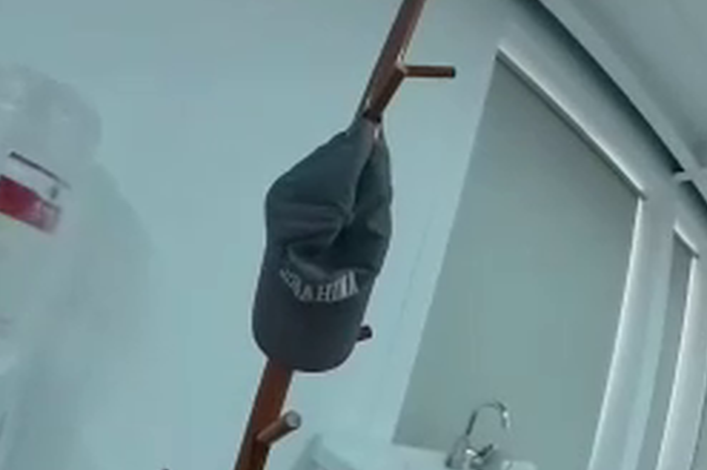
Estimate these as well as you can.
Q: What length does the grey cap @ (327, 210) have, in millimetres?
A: 254 millimetres.
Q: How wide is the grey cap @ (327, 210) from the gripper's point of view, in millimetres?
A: 122 millimetres.
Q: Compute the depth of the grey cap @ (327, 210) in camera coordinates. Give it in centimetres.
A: 40.4 centimetres.
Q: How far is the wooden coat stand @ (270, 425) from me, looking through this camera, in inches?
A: 16.4 inches.
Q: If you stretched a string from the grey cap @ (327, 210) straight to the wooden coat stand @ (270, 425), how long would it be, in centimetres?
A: 22.3 centimetres.
